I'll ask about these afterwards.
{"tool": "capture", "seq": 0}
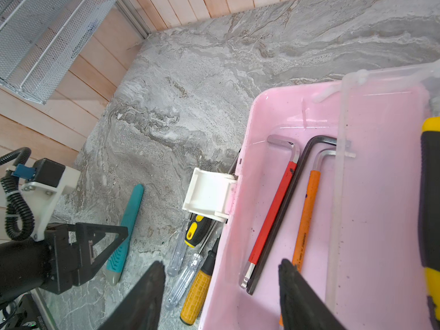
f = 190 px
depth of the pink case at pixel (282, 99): 23.5 centimeters
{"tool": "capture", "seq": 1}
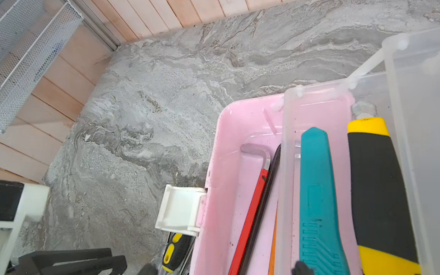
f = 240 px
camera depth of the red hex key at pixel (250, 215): 29.5 centimeters
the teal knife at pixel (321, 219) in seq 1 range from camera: 18.6 centimeters
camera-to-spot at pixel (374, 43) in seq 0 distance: 27.3 centimeters
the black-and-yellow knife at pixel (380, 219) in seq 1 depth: 16.5 centimeters
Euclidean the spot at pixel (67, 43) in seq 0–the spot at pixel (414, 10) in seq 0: 67.3 centimeters
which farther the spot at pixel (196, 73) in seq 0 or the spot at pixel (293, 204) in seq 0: the spot at pixel (196, 73) in seq 0
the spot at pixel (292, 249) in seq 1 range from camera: 19.2 centimeters
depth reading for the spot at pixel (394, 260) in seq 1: 15.0 centimeters
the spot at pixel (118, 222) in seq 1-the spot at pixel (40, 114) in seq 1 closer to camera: the spot at pixel (118, 222) in seq 1
